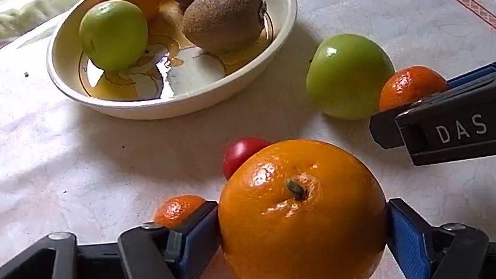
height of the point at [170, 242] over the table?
approximately 4.2 inches

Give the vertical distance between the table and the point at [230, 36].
approximately 1.1 inches

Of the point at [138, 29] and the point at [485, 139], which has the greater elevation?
the point at [485, 139]

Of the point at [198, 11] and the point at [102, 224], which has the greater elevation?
the point at [198, 11]

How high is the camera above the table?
approximately 8.2 inches

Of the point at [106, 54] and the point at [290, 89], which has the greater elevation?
the point at [106, 54]

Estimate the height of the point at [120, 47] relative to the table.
approximately 1.3 inches

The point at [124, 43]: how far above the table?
approximately 1.3 inches

